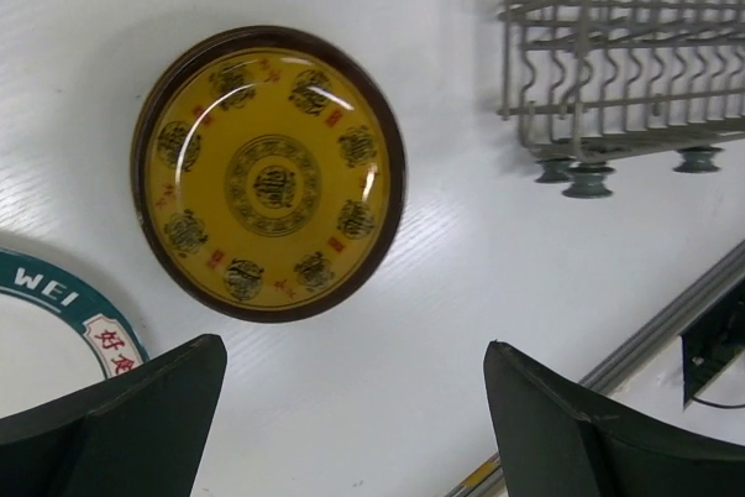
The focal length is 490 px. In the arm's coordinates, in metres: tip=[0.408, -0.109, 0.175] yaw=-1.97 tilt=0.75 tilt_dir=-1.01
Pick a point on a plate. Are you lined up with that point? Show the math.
Plate: at (267, 148)
Where the gripper would land if lowered vertically: (242, 261)
Error right in the picture ≈ 0.017 m
Error up in the picture ≈ 0.059 m
Picture right, in the arm's axes = (cos(yaw), sin(yaw)) = (cos(-1.97), sin(-1.97)) = (-0.389, -0.921)
Picture up, in the arm's axes = (-sin(yaw), cos(yaw)) = (0.921, -0.389)
Move = error right × picture right + error up × picture up = 0.017 × (-0.389, -0.921) + 0.059 × (0.921, -0.389) = (0.048, -0.039) m
Target = tip + move = (0.408, -0.109) + (0.048, -0.039) = (0.456, -0.148) m
Length of the move = √(0.048² + (-0.039)²) = 0.062 m
Lined up (within 0.02 m)? 0.062 ≥ 0.02, so no
